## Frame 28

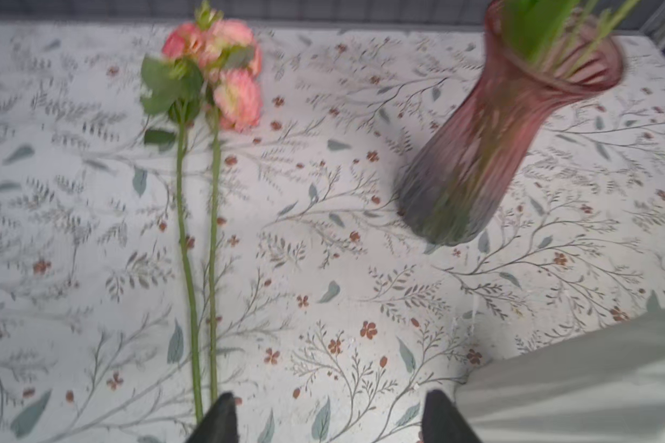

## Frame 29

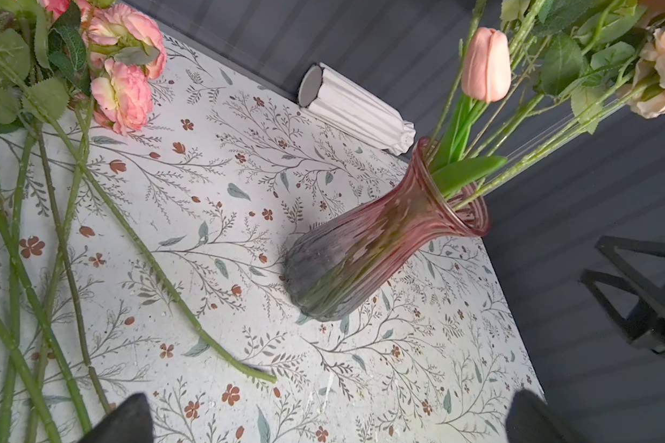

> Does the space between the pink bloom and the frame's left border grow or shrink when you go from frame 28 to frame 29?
Shrink
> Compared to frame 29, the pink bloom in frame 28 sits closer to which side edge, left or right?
Right
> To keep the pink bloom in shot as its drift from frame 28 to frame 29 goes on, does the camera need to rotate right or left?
Left
